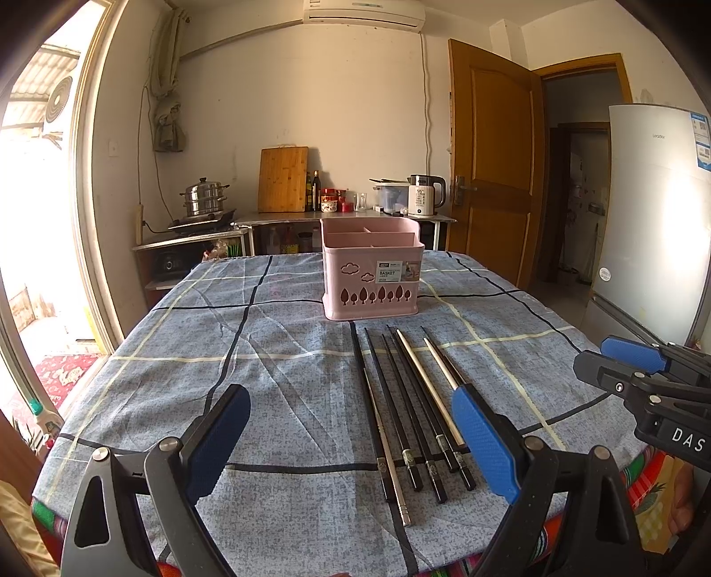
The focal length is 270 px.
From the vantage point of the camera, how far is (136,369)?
0.890ft

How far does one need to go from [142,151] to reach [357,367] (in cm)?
178.5

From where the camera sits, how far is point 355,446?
8.21 inches

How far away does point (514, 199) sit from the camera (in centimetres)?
147.1

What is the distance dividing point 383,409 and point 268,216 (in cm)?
145.7

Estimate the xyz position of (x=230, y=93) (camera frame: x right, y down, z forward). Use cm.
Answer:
(-81.8, -145.9, 126.2)

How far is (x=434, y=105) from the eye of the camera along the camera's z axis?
1461 millimetres

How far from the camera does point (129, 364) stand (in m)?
0.28

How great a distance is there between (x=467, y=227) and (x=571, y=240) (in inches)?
94.87

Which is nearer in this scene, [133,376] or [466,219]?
[133,376]

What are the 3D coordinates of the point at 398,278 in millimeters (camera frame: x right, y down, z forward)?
(69, -48, 401)

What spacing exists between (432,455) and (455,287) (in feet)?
1.27

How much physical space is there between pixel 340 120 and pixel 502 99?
108.8cm

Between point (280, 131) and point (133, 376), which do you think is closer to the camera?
point (133, 376)

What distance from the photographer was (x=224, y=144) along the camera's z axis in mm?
1428

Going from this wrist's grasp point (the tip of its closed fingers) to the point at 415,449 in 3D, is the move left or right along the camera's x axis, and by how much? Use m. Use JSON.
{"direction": "right", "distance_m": 0.054}

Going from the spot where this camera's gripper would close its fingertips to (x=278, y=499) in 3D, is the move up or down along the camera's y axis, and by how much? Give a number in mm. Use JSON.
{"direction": "down", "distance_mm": 103}

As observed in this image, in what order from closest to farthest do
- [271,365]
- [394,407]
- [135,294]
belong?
1. [394,407]
2. [271,365]
3. [135,294]

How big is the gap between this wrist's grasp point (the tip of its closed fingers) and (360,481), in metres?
0.11

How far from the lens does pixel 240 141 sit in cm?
144.0

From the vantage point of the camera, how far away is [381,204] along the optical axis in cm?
162.7

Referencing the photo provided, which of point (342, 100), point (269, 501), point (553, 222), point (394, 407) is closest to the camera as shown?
point (269, 501)

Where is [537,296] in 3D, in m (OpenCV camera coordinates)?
(1.875, -0.145, 2.299)

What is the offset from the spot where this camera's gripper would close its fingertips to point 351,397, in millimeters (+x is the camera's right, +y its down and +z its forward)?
(-1, 52, 133)

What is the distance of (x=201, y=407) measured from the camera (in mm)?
233

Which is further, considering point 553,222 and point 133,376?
point 553,222

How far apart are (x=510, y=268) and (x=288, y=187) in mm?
1612
